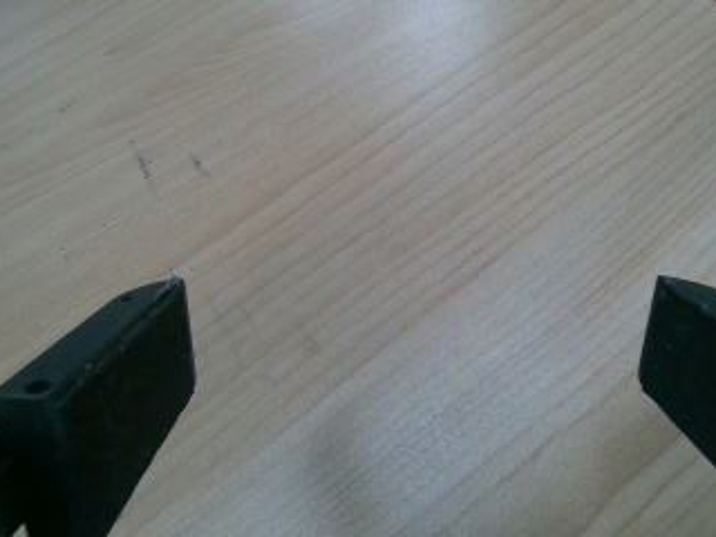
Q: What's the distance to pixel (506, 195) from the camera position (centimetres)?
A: Roughly 16.5 centimetres from the viewpoint.
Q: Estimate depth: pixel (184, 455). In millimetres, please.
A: That's 146 millimetres.
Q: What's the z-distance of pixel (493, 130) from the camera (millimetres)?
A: 181 millimetres.
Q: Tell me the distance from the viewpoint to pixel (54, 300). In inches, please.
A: It's roughly 7.4 inches from the lens.
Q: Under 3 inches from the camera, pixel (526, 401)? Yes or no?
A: no
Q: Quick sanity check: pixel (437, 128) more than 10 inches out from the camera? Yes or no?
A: no
